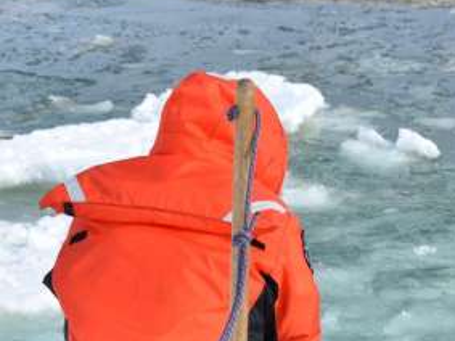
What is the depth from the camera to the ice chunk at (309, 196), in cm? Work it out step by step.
Edge pixels: (284, 197), (334, 198)
Real size parallel to the image plane ≈ 28.5 cm
Apparent size = sqrt((334 - 284)^2 + (198 - 197)^2) = 50 px
Focal length ≈ 2720 px
Depth = focal length * real size / apparent size = 2720 * 28.5 / 50 = 1550.4 cm
